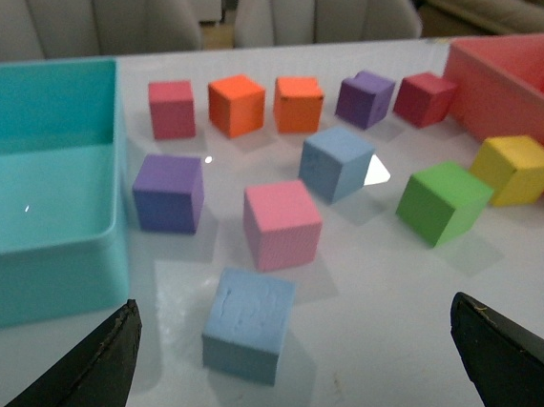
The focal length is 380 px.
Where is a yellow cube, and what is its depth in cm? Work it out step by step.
Location: (513, 164)
Edges: (510, 137), (514, 204)
Size in the image = √((514 - 510)² + (204 - 137)²) = 67 px
Actual size ≈ 8.2 cm
Depth = focal length × actual size / size in the image = 380 × 8.2 / 67 = 46.5 cm
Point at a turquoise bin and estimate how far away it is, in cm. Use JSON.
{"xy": [36, 230], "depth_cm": 40.2}
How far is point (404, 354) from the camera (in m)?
0.32
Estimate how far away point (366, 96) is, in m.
0.55
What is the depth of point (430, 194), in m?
0.39
